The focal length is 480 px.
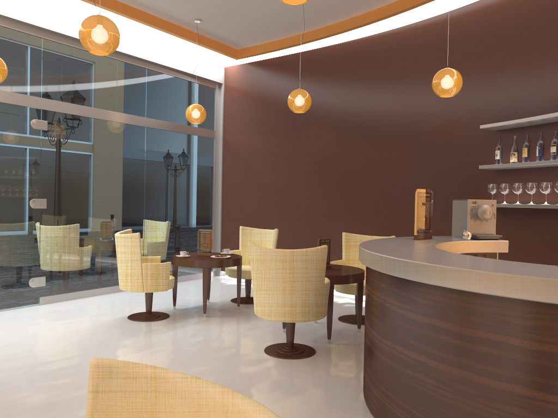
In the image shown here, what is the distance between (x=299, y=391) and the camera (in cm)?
354

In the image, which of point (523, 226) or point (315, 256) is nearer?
point (315, 256)

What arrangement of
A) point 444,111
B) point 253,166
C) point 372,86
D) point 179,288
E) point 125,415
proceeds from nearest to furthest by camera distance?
point 125,415, point 444,111, point 372,86, point 179,288, point 253,166

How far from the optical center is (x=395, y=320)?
267cm

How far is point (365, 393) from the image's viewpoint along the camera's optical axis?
3.17 meters

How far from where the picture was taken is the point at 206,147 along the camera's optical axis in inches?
336

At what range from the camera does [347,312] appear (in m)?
6.11

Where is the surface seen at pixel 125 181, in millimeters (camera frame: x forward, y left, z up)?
(7180, 2287, 409)

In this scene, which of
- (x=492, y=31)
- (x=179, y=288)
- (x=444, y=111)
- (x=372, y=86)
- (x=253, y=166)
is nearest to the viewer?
(x=492, y=31)

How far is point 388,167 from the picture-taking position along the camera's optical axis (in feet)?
22.0

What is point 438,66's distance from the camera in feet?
20.1

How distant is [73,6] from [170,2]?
1251 millimetres

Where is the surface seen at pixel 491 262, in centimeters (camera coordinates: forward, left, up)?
(248, -109, -27)

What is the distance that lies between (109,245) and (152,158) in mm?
1518

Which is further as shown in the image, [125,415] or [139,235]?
[139,235]

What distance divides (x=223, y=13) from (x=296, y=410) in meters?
5.46

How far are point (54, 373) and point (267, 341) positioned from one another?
6.30 feet

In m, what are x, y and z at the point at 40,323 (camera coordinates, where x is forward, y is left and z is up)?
(5.31, 2.62, -1.25)

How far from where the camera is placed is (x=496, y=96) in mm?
5471

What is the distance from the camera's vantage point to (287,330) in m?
4.45

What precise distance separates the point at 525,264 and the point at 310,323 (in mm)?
3391

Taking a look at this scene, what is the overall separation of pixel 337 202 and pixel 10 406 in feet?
16.8

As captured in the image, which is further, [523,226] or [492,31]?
[492,31]
